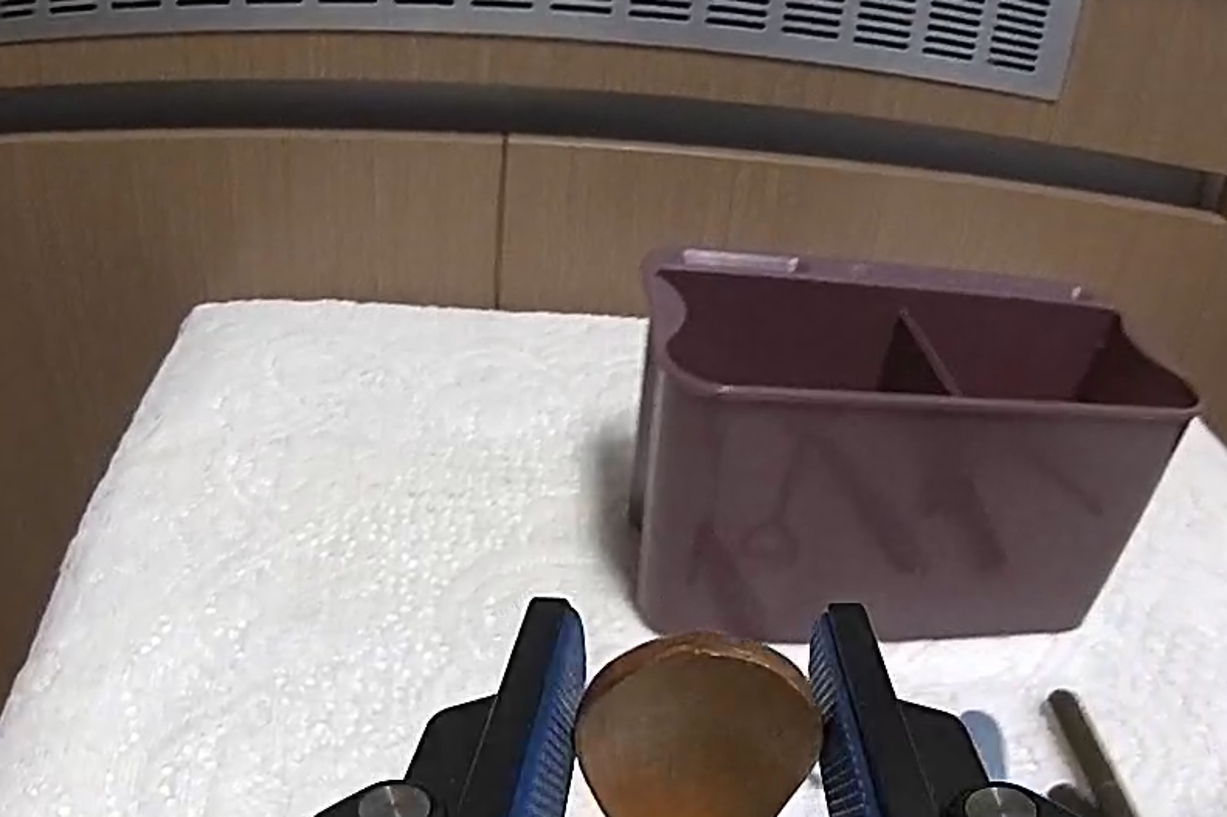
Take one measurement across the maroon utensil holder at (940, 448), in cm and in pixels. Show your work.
True span ~ 13.5 cm
Edge pixels: (897, 638), (926, 269)
Span in the image = sqrt((926 - 897)**2 + (638 - 269)**2) = 370 px
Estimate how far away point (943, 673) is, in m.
0.319
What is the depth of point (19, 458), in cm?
50.9
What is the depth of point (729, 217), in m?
0.499
